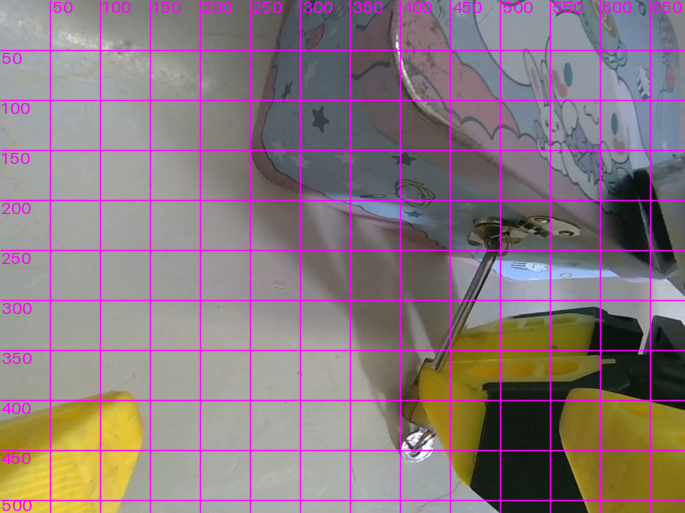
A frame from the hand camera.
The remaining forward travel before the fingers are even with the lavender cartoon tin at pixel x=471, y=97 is 4.0cm.
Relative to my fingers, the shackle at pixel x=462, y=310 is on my right.
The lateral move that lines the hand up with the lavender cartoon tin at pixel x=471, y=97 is 3.0cm to the right.
